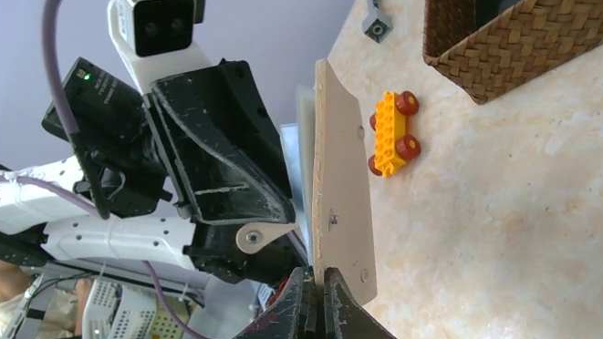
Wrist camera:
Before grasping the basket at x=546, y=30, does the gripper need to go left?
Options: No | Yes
No
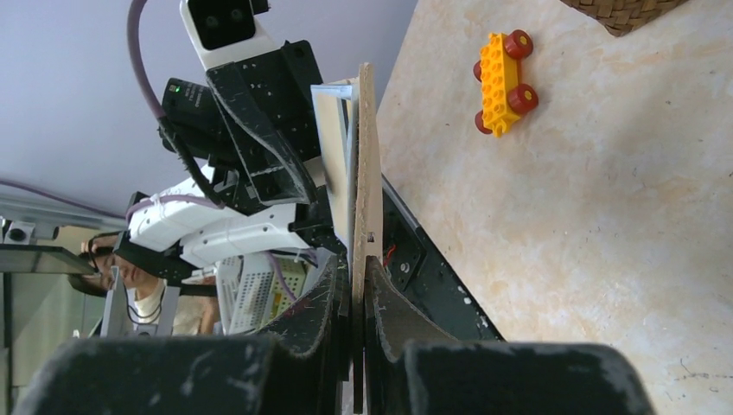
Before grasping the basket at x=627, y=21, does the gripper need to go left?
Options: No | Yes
No
